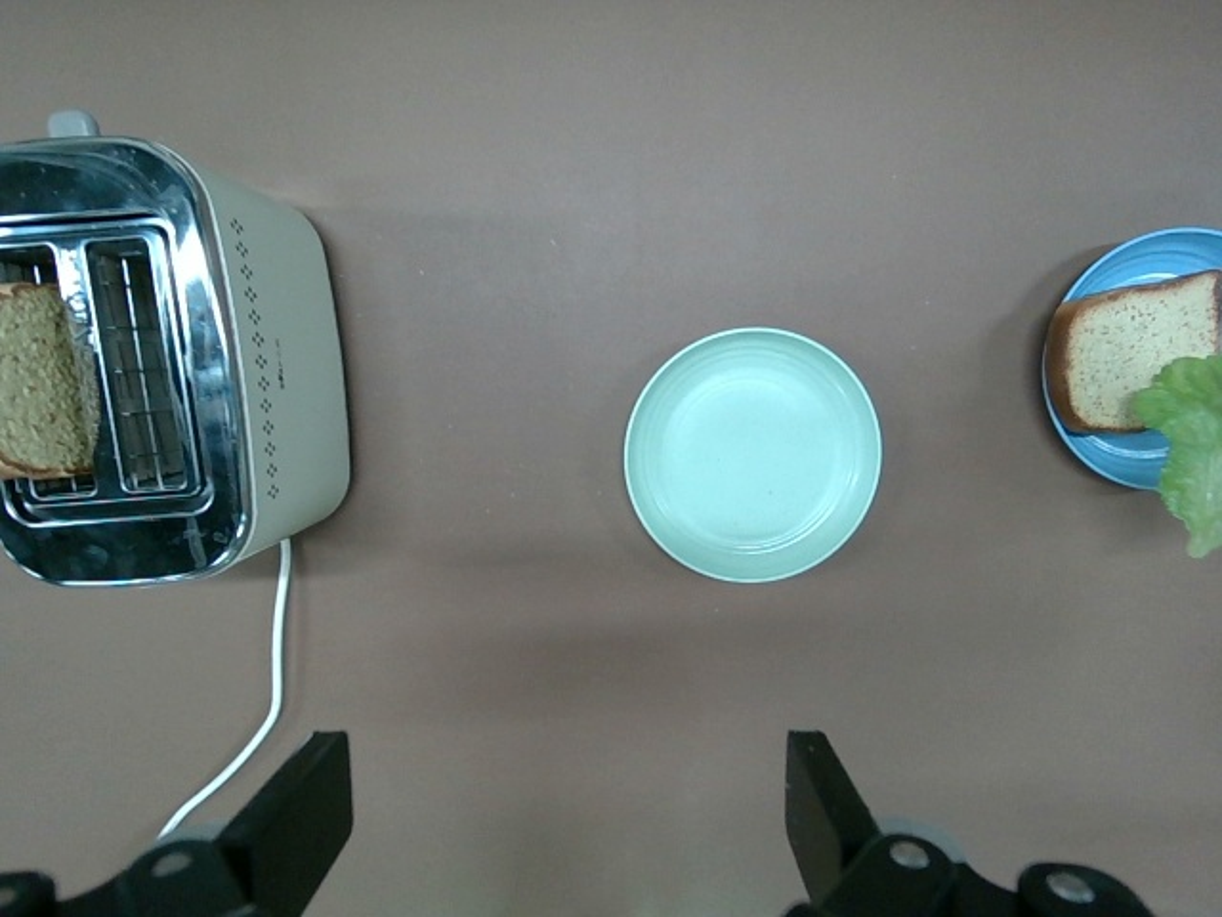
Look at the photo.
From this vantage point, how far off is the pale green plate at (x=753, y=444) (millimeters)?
Somewhere near 590 mm.
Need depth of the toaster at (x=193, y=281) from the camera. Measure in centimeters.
40 cm.
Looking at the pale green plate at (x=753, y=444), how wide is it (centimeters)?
It measures about 20 cm.
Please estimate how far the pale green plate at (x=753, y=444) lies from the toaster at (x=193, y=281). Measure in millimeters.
About 398 mm.
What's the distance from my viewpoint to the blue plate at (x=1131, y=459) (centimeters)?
It's 58 cm away.
